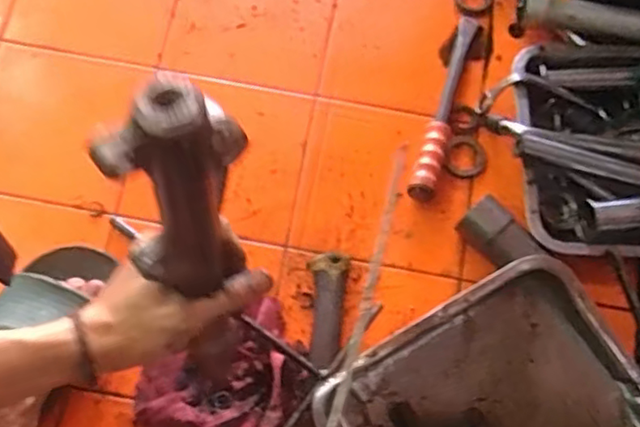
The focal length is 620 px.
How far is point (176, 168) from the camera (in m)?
0.323
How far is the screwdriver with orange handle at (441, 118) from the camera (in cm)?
73.5
